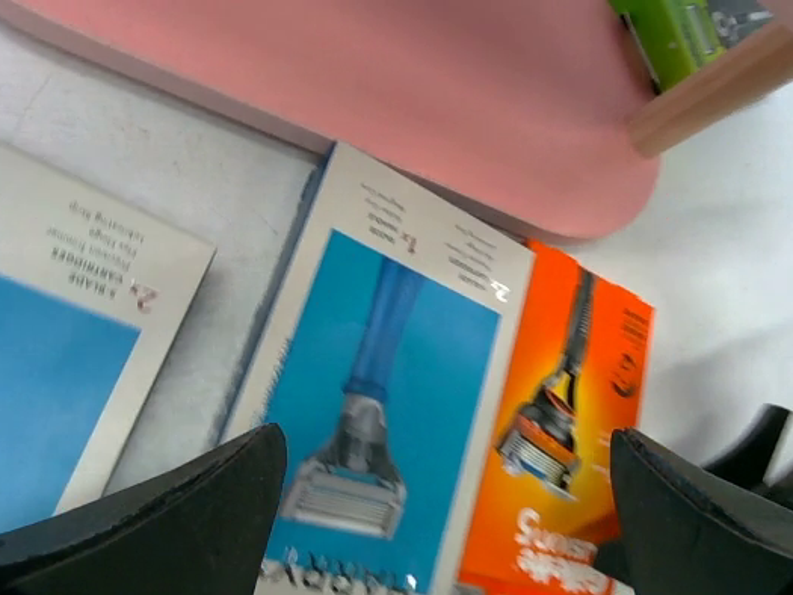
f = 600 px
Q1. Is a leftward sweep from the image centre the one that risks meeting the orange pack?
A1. no

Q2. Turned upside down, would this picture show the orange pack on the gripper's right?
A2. no

